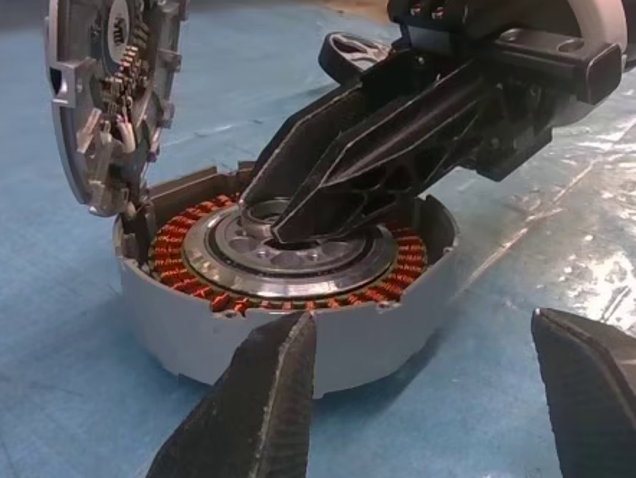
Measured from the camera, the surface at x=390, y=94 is 18.2 cm away.
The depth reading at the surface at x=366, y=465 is 12.7 cm.
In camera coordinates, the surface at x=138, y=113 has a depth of 14.9 cm.
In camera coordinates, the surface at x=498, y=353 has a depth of 16.2 cm.
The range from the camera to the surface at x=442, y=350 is 16.3 cm.
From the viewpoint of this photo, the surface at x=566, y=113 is 16.7 cm away.
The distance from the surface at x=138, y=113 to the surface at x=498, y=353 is 11.9 cm.
